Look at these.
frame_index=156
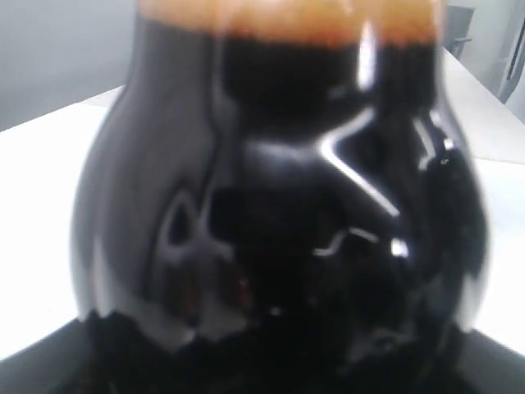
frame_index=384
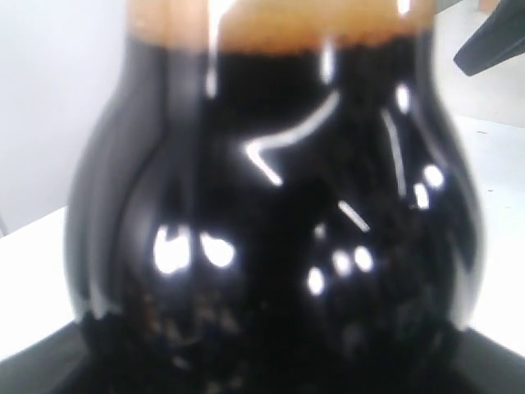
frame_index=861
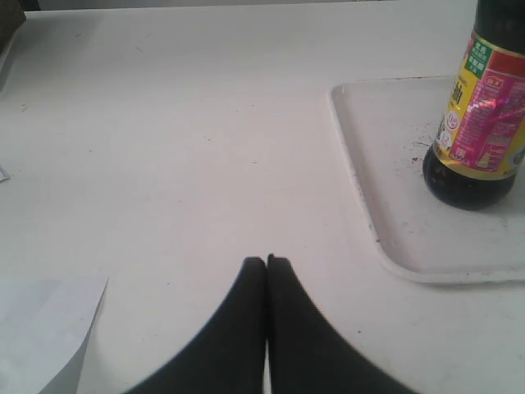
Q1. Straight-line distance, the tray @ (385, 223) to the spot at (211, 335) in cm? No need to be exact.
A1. 26 cm

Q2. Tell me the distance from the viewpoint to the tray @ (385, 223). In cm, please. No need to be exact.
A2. 31 cm, roughly.

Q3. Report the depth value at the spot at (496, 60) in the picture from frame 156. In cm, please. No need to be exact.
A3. Looks like 212 cm.

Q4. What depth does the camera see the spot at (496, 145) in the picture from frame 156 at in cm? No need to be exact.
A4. Roughly 52 cm from the viewpoint.

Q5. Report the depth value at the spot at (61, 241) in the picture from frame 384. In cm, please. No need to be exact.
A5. It's 47 cm away.

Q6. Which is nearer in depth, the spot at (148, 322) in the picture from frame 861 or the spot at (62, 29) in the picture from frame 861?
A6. The spot at (148, 322) in the picture from frame 861 is in front.

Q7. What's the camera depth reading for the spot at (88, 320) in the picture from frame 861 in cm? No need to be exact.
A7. I'd say 26 cm.

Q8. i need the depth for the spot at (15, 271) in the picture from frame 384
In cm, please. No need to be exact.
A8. Around 42 cm.

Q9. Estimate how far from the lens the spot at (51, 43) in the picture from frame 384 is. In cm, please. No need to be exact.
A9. Somewhere near 70 cm.

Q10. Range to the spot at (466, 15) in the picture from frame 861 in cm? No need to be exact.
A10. Its depth is about 61 cm.

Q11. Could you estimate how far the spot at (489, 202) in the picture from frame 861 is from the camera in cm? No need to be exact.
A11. I'd estimate 31 cm.

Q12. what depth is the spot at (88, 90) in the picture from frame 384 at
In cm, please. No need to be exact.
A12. 80 cm, roughly.

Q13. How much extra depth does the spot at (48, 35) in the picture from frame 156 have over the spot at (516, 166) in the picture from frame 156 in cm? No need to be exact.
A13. The spot at (48, 35) in the picture from frame 156 is farther by 48 cm.

